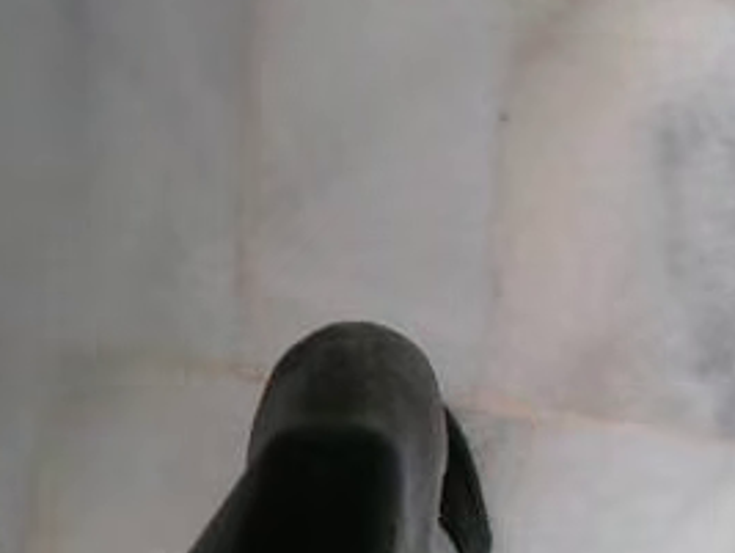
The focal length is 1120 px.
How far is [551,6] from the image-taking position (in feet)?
2.081

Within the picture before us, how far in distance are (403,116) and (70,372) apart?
0.797 ft

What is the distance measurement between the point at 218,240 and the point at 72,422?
135 millimetres

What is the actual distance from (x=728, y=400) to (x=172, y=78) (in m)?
0.369

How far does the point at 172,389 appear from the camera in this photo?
0.647 metres

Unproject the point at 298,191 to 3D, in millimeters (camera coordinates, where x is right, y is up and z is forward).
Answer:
(-38, 48, 645)

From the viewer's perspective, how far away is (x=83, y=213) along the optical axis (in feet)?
2.158

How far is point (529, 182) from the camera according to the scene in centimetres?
63.1

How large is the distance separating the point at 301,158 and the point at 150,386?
0.519ft

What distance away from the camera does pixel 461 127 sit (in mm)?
637

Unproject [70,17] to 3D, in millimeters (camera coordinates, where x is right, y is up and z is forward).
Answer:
(-171, 149, 664)

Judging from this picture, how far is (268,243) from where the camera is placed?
2.118 feet

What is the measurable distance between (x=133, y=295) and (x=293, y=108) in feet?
0.466

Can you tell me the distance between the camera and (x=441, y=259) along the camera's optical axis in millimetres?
635

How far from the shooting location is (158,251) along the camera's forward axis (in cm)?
65.2

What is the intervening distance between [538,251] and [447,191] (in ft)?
0.205

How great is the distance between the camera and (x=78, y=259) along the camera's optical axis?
2.154 ft

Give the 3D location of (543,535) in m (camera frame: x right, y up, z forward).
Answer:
(0.102, -0.149, 0.624)
